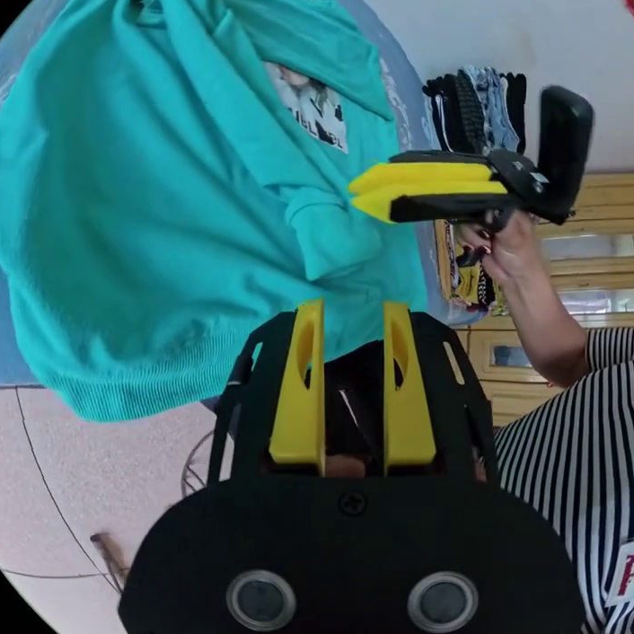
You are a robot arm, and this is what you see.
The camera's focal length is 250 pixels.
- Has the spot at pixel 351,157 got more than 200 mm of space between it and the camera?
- Yes.
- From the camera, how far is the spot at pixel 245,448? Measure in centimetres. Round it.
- The distance from the camera to the spot at pixel 245,448 is 7 cm.
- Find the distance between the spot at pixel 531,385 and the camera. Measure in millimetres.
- Along the camera's viewing axis, the spot at pixel 531,385 is 1484 mm out.
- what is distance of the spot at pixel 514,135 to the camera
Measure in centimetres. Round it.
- From where the picture was taken, the spot at pixel 514,135 is about 57 cm away.
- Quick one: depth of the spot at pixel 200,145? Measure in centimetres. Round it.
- In camera coordinates, the spot at pixel 200,145 has a depth of 19 cm.
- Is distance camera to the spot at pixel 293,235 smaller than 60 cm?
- Yes.
